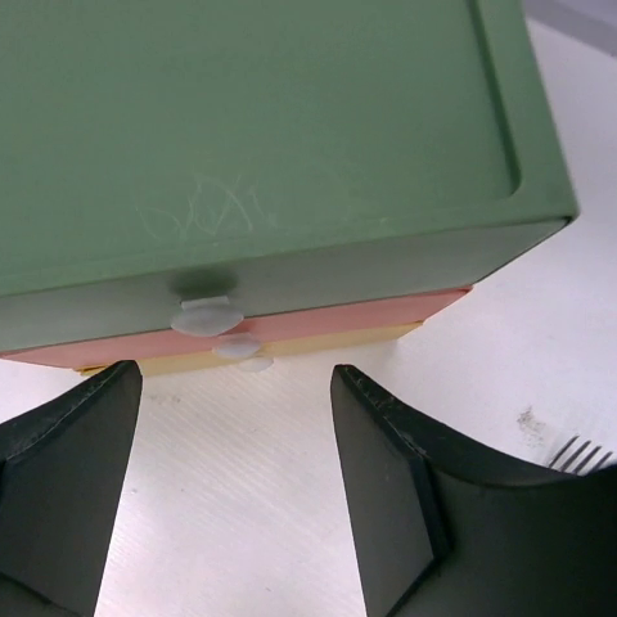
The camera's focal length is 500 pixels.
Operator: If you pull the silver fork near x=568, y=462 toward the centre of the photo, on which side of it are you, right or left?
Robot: left
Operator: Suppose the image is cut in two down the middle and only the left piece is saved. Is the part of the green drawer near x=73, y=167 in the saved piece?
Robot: yes
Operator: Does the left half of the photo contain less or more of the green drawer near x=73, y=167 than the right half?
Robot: more
